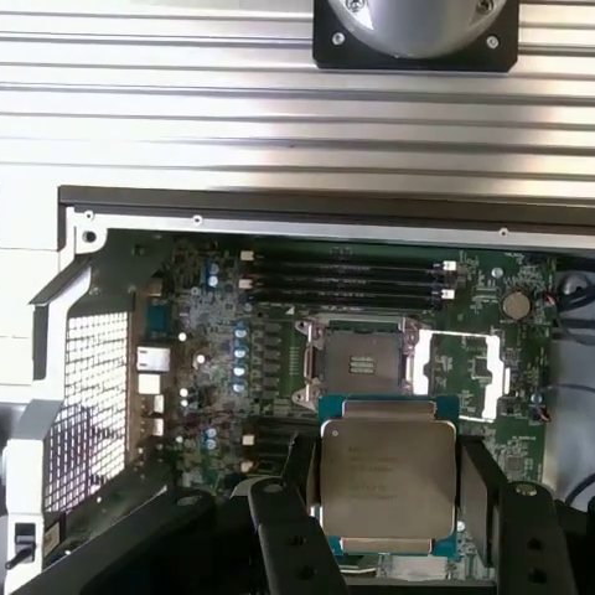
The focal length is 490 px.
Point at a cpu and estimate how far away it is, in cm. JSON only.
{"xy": [389, 476], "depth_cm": 15.6}
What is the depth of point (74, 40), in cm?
39.0
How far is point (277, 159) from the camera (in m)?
0.390
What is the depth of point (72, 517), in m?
0.269
